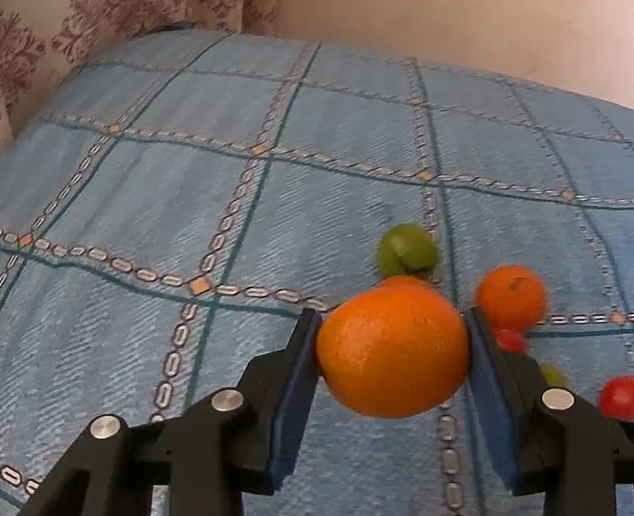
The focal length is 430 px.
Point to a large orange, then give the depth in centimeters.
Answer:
(394, 350), 10.1 centimeters

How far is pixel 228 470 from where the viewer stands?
70mm

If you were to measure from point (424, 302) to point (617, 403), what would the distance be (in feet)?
0.472

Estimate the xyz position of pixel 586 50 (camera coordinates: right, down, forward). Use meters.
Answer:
(0.766, -0.598, 0.937)

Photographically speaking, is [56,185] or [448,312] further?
[56,185]

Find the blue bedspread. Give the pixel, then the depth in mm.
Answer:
[191, 183], 274 mm

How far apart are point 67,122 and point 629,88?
4.649 feet

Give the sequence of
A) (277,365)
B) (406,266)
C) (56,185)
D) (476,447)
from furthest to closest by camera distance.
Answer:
(56,185) → (406,266) → (476,447) → (277,365)

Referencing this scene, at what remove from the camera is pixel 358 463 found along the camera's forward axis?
16.6cm

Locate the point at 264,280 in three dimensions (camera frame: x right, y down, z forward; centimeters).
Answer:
(-2.8, 1.2, 22.6)

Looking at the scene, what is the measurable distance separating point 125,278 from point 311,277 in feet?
0.340

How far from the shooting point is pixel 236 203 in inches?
10.45

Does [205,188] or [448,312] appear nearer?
[448,312]

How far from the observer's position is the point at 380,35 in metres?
1.052

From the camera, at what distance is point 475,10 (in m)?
0.947

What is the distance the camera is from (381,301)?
4.31 inches

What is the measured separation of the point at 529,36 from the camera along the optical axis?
96.0cm

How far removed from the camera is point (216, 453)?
0.232 feet

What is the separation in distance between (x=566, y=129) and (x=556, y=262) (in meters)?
0.233
